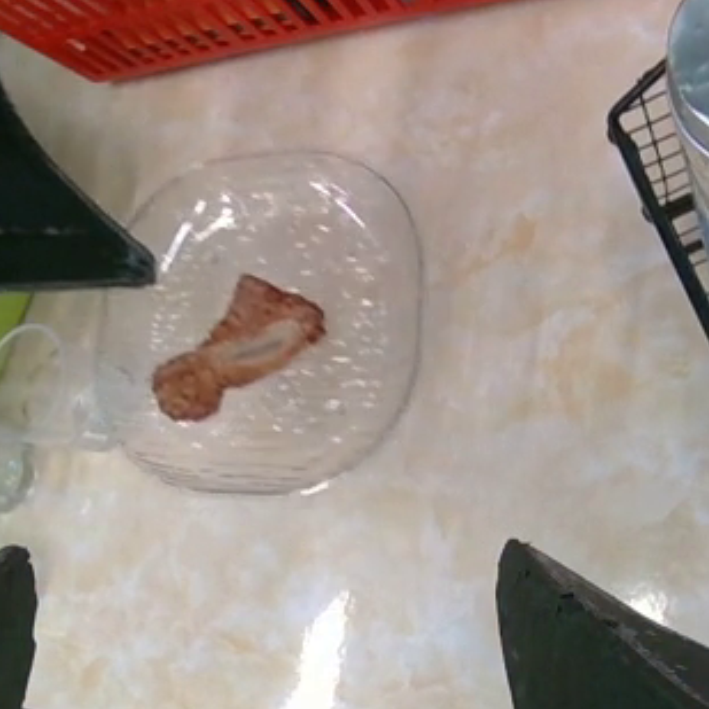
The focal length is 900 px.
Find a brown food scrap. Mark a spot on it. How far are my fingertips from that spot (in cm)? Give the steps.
Where the fingertips would meet: pixel (268, 563), depth ≈ 14.9 cm
Brown food scrap: pixel (269, 324), depth ≈ 36.5 cm
Ahead = object depth − fingertip depth = 36.5 − 14.9 = 21.6 cm
Right of the fingertips ≈ -0.5 cm
Down from the fingertips ≈ -6.7 cm
Total distance = √(ahead² + right² + down²) = √(21.6² + (-0.5)² + (-6.7)²) = 22.6 cm
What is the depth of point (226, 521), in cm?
47.1
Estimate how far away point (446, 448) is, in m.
0.416
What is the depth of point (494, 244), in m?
0.426
